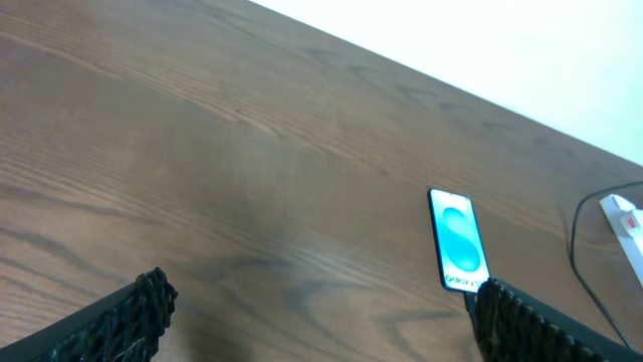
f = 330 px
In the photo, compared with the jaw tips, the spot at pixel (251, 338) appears lower.
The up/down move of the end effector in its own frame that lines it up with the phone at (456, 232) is 20.2 centimetres down.
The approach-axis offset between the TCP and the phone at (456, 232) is 32.0 centimetres.
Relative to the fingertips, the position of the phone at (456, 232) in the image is higher.
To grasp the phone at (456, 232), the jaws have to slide right.
